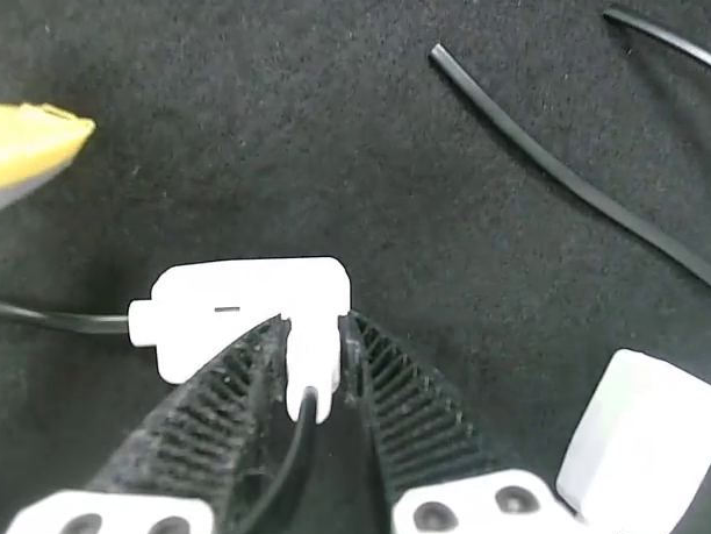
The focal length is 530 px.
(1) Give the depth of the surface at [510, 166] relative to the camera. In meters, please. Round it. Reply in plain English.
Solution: From where the picture was taken, the surface at [510, 166] is about 0.16 m away.
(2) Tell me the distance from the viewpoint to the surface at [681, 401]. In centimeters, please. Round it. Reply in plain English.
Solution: Seen from the camera, the surface at [681, 401] lies at a depth of 14 cm.
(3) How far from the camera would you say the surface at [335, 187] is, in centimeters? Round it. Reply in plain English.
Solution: From the lens, the surface at [335, 187] is about 15 cm away.
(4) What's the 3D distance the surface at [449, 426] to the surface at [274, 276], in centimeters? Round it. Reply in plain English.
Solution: distance from the surface at [449, 426] to the surface at [274, 276] is roughly 6 cm
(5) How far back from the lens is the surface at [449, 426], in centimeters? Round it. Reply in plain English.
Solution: The camera sees the surface at [449, 426] at a depth of 9 cm.
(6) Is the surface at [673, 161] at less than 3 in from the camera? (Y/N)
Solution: N
